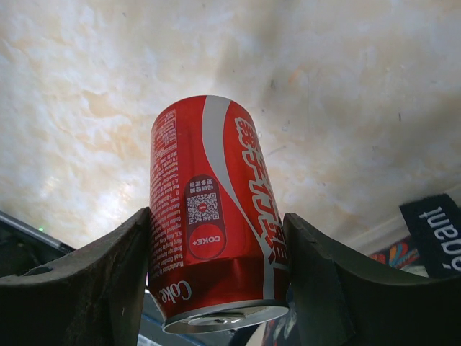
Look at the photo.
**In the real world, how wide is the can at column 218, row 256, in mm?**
Around 58 millimetres across.

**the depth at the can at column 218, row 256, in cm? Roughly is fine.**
Close to 10 centimetres.

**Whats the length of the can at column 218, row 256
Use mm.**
My estimate is 114 millimetres.

